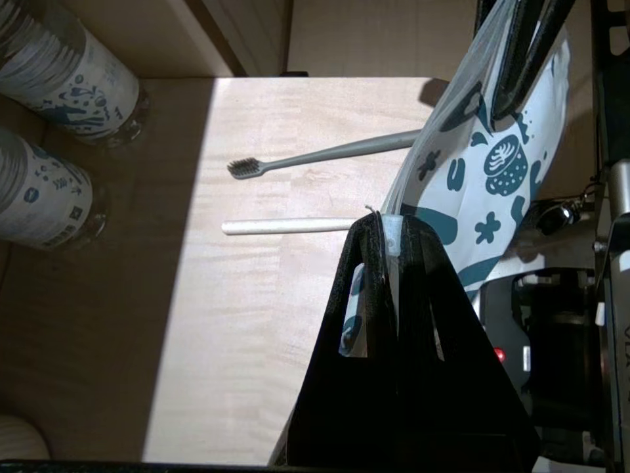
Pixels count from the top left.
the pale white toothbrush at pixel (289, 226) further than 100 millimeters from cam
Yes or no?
yes
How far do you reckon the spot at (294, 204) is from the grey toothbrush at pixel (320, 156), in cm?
about 4.1 centimeters
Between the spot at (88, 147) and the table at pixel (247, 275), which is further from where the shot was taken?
the spot at (88, 147)
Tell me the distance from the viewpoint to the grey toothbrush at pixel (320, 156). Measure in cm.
about 32.6 centimeters
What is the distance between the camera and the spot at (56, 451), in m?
about 0.317 meters
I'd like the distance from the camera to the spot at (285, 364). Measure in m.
about 0.294 meters
